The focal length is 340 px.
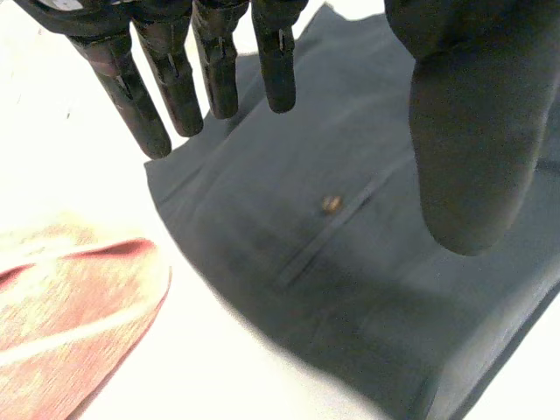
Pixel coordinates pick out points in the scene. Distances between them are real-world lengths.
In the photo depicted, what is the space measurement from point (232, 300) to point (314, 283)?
5.6cm

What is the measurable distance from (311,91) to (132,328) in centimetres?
23.5

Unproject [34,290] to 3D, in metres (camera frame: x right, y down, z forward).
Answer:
(-0.171, 0.054, 0.237)

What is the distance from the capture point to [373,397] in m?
0.163

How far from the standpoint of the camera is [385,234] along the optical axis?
214mm

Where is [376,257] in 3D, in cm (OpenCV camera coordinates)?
(5.8, 2.7, 20.7)

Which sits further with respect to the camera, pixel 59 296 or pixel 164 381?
pixel 59 296

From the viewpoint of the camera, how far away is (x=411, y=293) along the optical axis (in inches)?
7.41

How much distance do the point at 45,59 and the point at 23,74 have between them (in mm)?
40

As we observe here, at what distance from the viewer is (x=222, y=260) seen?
0.837ft

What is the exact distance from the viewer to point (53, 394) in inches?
7.57

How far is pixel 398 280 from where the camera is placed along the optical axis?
0.643 ft

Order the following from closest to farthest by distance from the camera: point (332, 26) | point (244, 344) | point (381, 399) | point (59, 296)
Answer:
point (381, 399), point (244, 344), point (59, 296), point (332, 26)

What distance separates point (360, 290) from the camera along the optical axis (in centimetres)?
20.0

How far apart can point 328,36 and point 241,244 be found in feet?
0.724

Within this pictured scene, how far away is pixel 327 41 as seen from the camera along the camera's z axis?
1.067 ft

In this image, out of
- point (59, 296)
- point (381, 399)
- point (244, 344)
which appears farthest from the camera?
point (59, 296)

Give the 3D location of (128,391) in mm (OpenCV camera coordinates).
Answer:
(-90, 106, 201)

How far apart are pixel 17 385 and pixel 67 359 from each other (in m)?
0.026

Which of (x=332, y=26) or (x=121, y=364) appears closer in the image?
(x=121, y=364)

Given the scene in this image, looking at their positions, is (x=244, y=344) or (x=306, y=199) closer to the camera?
(x=244, y=344)

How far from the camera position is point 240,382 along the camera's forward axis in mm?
182

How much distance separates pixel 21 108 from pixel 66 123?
60 mm
